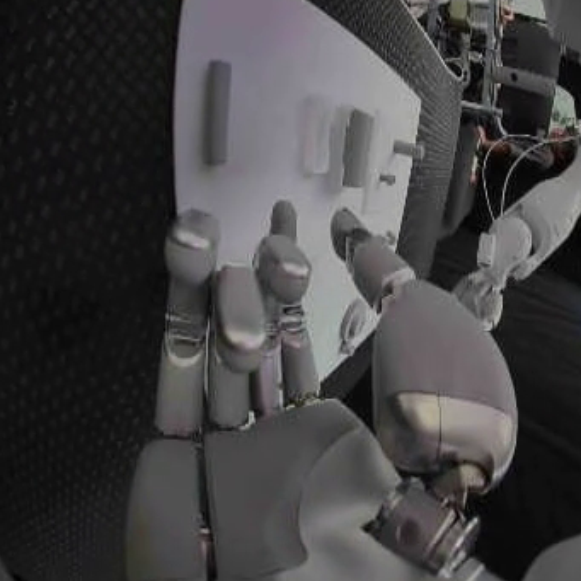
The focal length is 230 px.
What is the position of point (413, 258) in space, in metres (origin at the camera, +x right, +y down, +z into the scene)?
(0.306, -0.063, 0.516)

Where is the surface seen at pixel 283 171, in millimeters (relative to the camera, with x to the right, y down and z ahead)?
(-7, -79, 179)

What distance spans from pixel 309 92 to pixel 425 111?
12.47 inches

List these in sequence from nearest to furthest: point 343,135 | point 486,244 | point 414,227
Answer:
1. point 343,135
2. point 486,244
3. point 414,227

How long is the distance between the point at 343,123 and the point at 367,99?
0.167 ft

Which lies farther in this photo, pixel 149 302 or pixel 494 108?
pixel 494 108

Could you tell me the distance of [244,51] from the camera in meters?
0.121

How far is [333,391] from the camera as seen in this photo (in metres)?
0.426

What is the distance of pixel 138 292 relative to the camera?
141mm

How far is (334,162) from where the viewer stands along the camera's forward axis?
0.214 meters

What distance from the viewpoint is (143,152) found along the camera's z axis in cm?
11.4

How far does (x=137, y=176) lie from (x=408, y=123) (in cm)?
36.2

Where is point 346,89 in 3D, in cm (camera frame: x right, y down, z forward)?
(5.2, -16.1, 18.9)

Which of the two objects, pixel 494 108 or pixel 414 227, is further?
pixel 494 108

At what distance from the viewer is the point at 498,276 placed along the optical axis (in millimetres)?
326

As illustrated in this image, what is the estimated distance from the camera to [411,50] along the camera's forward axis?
24.1 centimetres

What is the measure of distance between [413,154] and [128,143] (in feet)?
1.004

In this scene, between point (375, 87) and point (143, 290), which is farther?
point (375, 87)

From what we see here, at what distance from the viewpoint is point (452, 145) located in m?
0.516

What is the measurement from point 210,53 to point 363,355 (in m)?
0.493

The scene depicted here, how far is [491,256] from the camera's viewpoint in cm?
30.9

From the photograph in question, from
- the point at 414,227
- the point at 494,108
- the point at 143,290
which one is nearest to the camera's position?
the point at 143,290

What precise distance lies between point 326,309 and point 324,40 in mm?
246
